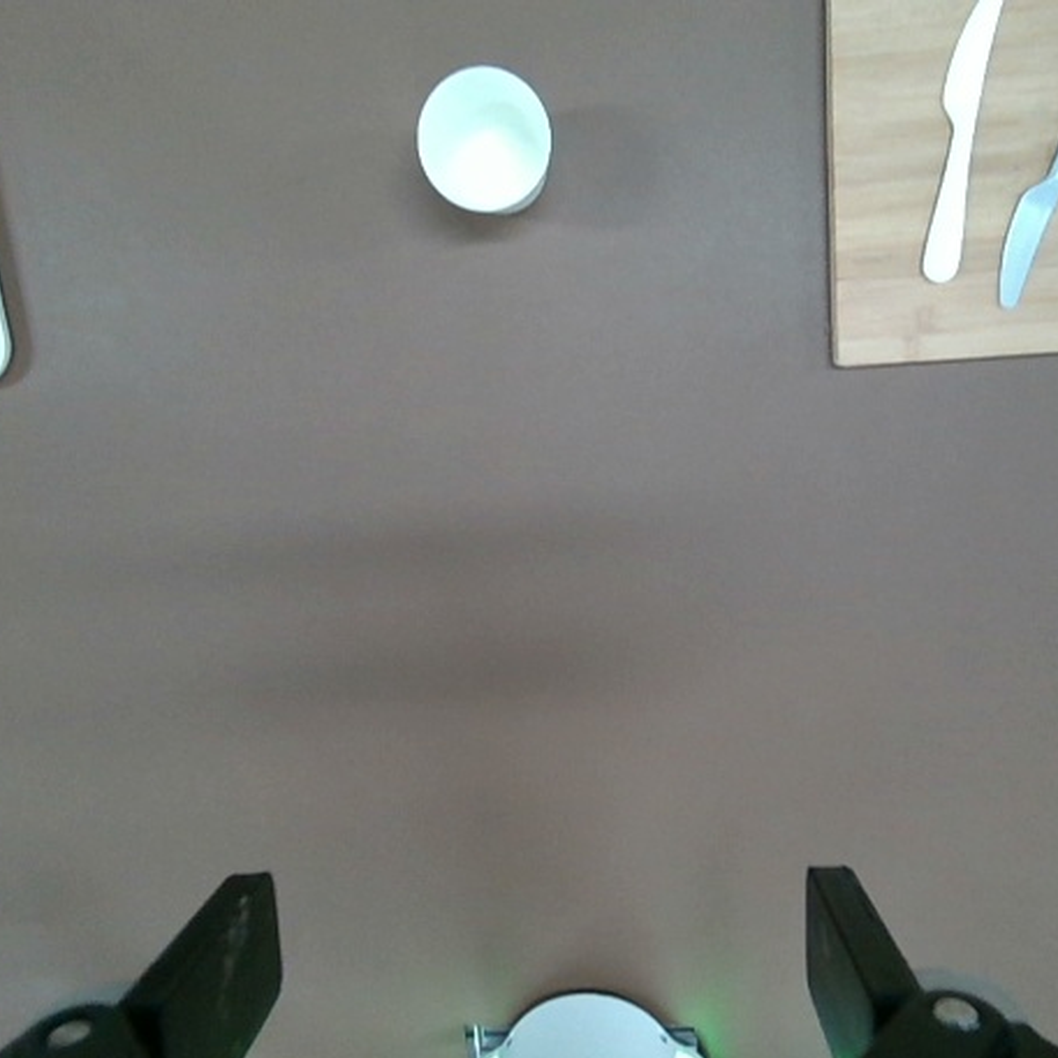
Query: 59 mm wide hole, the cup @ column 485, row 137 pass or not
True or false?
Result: false
